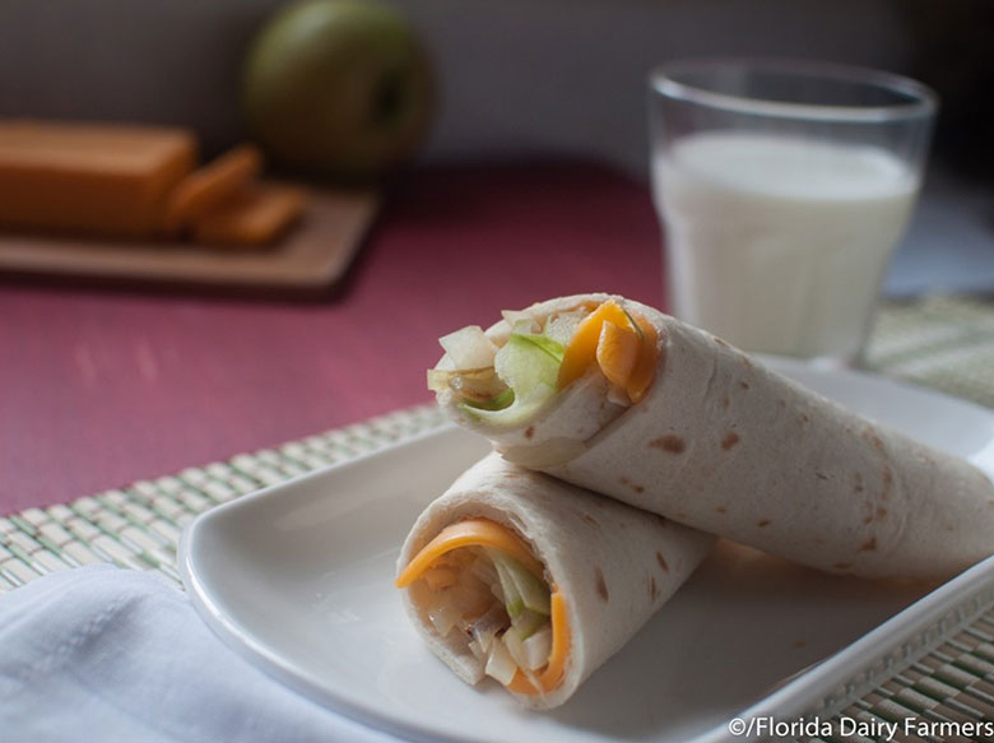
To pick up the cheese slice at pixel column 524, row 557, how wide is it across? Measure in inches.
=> 1.6 inches.
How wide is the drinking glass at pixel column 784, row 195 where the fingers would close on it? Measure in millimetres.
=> 85 millimetres.
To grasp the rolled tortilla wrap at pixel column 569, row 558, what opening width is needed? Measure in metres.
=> 0.051 metres.
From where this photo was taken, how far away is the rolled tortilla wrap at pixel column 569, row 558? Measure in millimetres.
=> 398 millimetres.
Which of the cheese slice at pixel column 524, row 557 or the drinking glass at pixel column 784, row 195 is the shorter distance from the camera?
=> The cheese slice.
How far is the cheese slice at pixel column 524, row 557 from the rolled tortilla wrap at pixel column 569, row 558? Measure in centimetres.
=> 1.1 centimetres.
